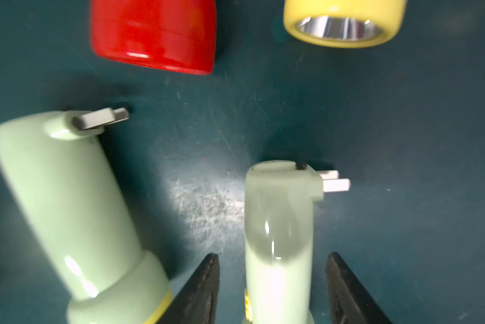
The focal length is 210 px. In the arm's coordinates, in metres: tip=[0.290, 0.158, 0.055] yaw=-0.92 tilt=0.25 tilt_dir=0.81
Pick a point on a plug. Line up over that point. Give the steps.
Plug: at (335, 182)
Spot straight below the gripper: (270, 254)
Gap right in the image ≈ 0.036 m
Gap up in the image ≈ 0.024 m
Image right, in the arm's axes = (cos(yaw), sin(yaw)) = (cos(-0.92), sin(-0.92)) = (0.606, -0.796)
Image up, in the arm's axes = (-sin(yaw), cos(yaw)) = (0.796, 0.606)
Move = gap right · image right + gap up · image up = 0.036 · (0.606, -0.796) + 0.024 · (0.796, 0.606) = (0.041, -0.014) m
New position = tip + move = (0.290, 0.158) + (0.041, -0.014) = (0.331, 0.144) m
Distance to move = √(0.041² + (-0.014)²) = 0.043 m
Lined up before the move (within 0.02 m)? 0.043 ≥ 0.02, so no
